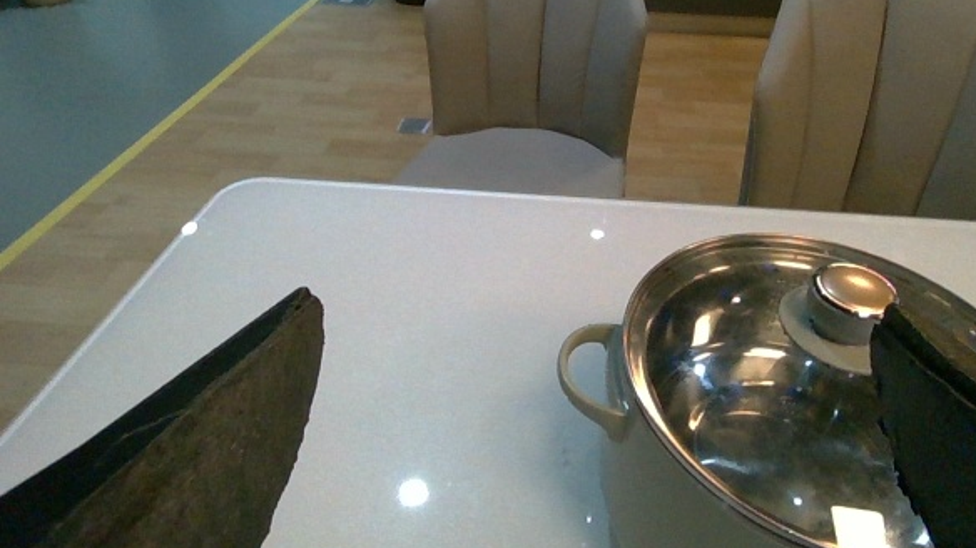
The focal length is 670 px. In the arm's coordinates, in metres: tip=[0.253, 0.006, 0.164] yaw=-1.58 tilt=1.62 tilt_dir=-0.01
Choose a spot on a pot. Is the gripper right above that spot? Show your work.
Pot: at (702, 470)
Going straight down, the gripper lands: below the image
Error right in the image ≈ 0.080 m
Error up in the image ≈ 0.143 m
Image right, in the arm's axes = (cos(yaw), sin(yaw)) = (cos(-1.58), sin(-1.58)) = (-0.009, -1.000)
Image up, in the arm's axes = (-sin(yaw), cos(yaw)) = (1.000, -0.009)
Move = error right × image right + error up × image up = 0.080 × (-0.009, -1.000) + 0.143 × (1.000, -0.009) = (0.142, -0.081) m
New position = tip + move = (0.253, 0.006) + (0.142, -0.081) = (0.395, -0.075) m
Length of the move = √(0.142² + (-0.081)²) = 0.163 m
Lined up (within 0.02 m)? 0.163 ≥ 0.02, so no
